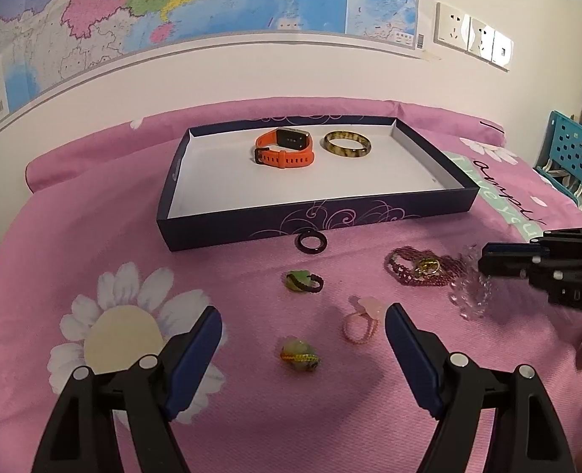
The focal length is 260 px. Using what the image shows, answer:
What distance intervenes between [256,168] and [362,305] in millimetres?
183

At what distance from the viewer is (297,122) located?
1.050 feet

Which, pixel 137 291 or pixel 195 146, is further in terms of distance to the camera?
pixel 195 146

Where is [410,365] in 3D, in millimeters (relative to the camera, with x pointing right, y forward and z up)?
(44, 80, -48)

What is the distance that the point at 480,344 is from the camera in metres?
0.13

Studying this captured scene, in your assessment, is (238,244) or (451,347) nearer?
(451,347)

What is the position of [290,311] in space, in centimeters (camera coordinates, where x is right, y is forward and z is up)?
(0.0, 15.3, -4.6)

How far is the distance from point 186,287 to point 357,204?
137 mm

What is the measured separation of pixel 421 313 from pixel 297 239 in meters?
0.10

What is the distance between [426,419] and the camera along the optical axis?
0.10 meters

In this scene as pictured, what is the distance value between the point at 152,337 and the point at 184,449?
0.231 ft

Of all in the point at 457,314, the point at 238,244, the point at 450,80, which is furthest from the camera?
the point at 450,80

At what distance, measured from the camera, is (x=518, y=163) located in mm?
351

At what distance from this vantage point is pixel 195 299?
15.7 cm

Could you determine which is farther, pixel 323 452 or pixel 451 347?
pixel 451 347

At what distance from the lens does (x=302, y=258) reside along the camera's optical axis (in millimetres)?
185

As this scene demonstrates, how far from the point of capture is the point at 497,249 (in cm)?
14.8

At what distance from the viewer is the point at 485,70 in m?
0.35

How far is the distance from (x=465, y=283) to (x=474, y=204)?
0.424 ft

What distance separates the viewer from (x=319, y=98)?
1.214 ft

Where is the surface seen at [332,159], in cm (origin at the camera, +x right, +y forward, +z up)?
(4.8, 28.7, 8.9)

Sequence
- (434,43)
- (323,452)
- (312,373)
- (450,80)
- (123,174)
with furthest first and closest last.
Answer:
(450,80) > (434,43) > (123,174) > (312,373) > (323,452)

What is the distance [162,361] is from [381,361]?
11.3 centimetres
